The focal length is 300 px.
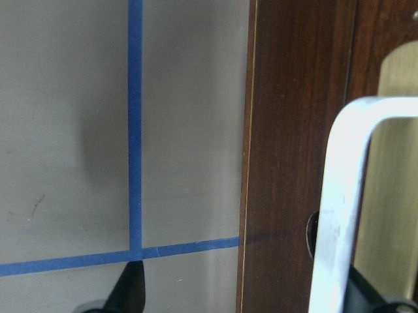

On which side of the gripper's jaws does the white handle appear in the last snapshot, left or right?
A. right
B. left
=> A
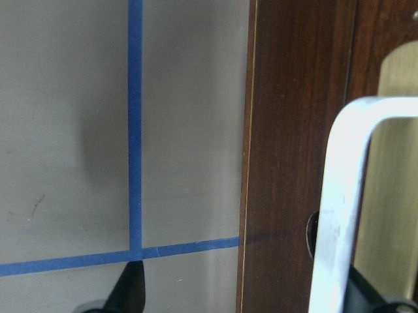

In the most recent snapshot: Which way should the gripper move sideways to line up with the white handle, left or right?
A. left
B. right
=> B
